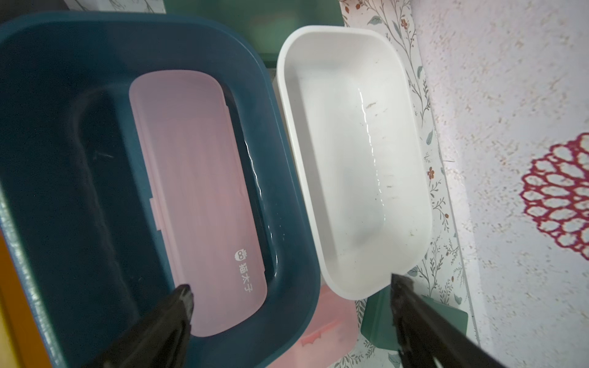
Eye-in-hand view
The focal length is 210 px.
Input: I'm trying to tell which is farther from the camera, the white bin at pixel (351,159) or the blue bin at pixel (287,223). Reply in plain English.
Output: When the white bin at pixel (351,159) and the blue bin at pixel (287,223) are compared by camera distance, the farther is the white bin.
